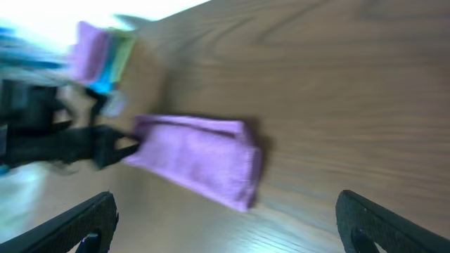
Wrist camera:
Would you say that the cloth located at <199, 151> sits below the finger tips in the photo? No.
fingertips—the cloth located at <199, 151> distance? Roughly 10.1 in.
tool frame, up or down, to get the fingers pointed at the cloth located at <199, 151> Down.
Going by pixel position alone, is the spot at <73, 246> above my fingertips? No.
